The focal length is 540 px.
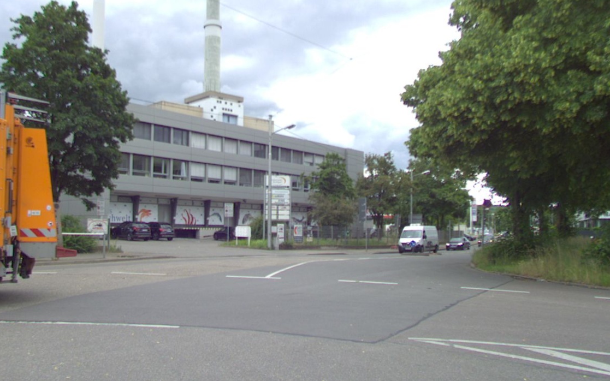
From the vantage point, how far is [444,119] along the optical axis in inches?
749

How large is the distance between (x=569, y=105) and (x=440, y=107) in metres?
3.35

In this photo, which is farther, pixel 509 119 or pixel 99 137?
pixel 99 137

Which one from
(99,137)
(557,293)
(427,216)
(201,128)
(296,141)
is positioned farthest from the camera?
(427,216)

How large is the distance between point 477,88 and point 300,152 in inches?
2139

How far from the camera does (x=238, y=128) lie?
61687 millimetres

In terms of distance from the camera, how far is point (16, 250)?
26.5 feet

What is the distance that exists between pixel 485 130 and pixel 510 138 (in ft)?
12.8

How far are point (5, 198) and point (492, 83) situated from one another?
13366mm

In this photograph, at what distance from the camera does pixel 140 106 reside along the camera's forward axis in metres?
50.6

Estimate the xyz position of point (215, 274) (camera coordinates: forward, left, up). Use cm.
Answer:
(1545, 260, -234)

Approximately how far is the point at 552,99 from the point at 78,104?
18.1 m

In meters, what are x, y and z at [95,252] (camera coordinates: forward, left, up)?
(9.00, 3.60, -1.05)

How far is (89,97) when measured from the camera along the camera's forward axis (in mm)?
23509

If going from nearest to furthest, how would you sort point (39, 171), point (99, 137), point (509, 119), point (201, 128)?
point (39, 171)
point (509, 119)
point (99, 137)
point (201, 128)

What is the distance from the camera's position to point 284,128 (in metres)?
37.3

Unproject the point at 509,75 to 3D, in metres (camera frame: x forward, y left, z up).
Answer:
(16.42, -5.72, 3.17)

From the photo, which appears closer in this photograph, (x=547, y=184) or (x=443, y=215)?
(x=547, y=184)

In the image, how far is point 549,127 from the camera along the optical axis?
16304mm

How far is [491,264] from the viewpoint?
25.9 metres

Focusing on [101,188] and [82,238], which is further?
[101,188]

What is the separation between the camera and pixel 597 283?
1626 centimetres

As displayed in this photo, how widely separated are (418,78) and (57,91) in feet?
60.0
